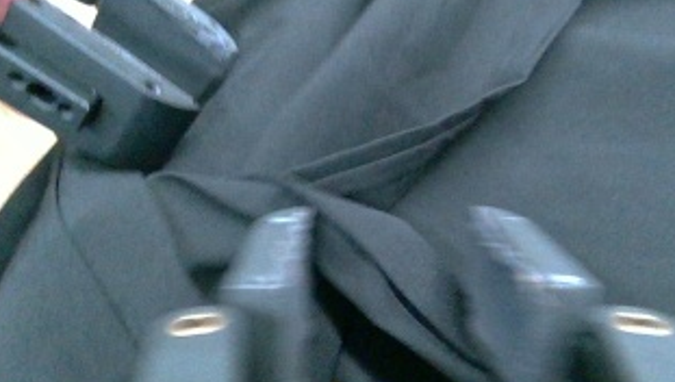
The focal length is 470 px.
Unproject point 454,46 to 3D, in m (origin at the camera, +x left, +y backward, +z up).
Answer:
(-0.041, -0.165, 0.050)

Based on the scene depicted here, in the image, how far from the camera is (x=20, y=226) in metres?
0.13

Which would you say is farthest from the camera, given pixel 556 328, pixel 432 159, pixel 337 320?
pixel 432 159

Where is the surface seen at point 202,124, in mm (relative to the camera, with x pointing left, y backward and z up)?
(43, -152, 21)

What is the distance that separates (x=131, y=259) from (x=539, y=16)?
15.2 centimetres

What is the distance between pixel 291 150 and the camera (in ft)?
0.46

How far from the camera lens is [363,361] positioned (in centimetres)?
10.2

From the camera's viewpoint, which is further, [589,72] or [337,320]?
[589,72]

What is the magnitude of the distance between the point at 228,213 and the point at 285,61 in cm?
6.4

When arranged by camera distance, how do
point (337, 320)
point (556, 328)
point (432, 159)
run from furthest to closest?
1. point (432, 159)
2. point (337, 320)
3. point (556, 328)

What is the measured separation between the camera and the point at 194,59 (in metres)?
0.14

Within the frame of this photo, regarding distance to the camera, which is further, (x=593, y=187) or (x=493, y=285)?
(x=593, y=187)

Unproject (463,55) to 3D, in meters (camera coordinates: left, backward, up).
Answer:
(-0.043, -0.163, 0.046)

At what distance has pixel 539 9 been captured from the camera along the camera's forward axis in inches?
6.52

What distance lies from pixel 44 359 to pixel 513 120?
14.2 cm

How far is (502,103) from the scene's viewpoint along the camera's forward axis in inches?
6.06

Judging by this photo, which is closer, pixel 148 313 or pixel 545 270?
pixel 545 270

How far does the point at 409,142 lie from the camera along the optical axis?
0.467 feet

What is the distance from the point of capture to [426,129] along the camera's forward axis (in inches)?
5.63

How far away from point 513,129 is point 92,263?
12.6cm

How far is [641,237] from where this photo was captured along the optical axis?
109 mm

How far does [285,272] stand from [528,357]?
3.9 centimetres

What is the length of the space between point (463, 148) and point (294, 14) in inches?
3.17
